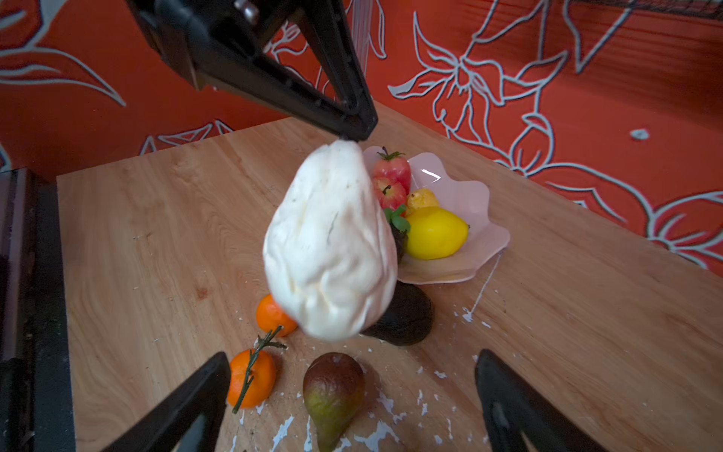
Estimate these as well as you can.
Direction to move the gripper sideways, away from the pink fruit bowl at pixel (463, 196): left.
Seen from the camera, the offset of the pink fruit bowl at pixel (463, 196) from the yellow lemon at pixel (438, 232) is 6.8 cm to the right, 4.8 cm up and 8.5 cm forward.
